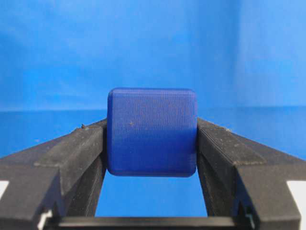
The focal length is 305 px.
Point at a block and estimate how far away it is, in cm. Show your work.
Pixel: (152, 131)
Opposite edges: (151, 176), (152, 88)
Size in pixels = sqrt((152 - 151)^2 + (176 - 88)^2) = 88 px
Physical size ≈ 4.2 cm
Distance = focal length * physical size / size in pixels = 305 * 4.2 / 88 = 14.6 cm
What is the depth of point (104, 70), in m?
0.401
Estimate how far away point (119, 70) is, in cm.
40.1
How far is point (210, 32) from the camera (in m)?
0.410
